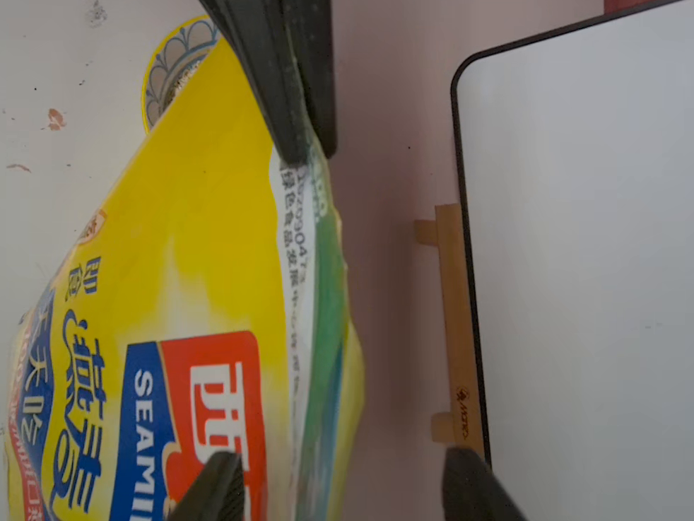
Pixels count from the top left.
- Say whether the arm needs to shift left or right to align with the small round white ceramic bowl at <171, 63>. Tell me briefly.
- Left!
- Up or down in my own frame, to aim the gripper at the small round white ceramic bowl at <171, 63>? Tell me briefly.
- The gripper should go up.
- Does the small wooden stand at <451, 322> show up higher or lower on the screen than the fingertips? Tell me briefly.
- In the picture, the small wooden stand at <451, 322> appears higher than the fingertips.
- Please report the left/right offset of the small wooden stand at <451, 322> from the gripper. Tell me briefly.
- 8.5 centimetres to the right.
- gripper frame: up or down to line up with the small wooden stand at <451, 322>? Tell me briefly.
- Shift down.
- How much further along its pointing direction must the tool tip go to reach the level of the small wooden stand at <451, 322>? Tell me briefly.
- Around 22.9 centimetres forward.
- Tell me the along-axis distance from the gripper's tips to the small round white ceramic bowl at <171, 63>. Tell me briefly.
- Roughly 25.3 centimetres ahead of the tips.
